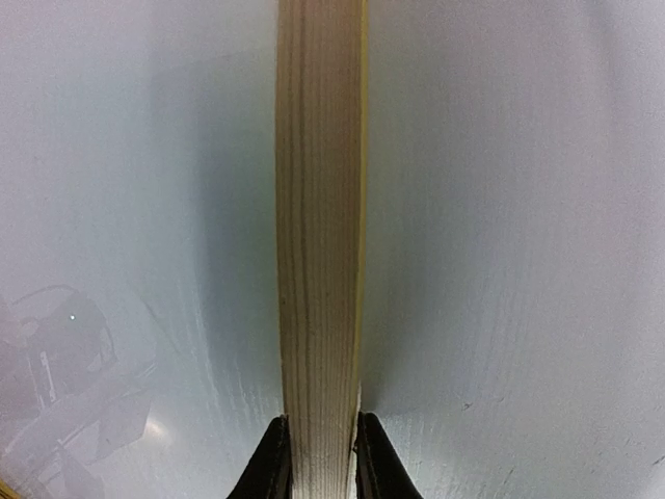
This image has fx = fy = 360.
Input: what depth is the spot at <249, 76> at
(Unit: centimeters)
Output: 8.1 cm.
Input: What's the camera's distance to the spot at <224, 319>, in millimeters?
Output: 98 mm.
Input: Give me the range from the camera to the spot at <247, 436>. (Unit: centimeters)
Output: 11.0 cm.
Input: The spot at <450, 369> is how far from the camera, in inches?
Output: 3.7 in.
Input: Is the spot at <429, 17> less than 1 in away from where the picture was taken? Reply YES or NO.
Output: NO.
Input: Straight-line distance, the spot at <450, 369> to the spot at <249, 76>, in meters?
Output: 0.096 m.
